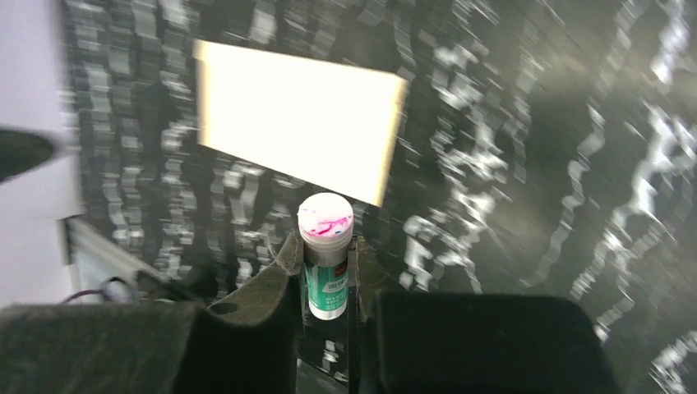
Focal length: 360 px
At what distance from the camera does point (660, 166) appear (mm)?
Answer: 215 millimetres.
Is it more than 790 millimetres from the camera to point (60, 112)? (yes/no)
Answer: No.
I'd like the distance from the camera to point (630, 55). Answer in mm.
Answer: 210 millimetres.
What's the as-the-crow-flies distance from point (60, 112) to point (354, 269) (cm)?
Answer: 66.2 centimetres.
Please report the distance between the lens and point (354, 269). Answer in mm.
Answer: 101 millimetres.
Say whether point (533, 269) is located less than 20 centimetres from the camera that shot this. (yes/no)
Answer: No.
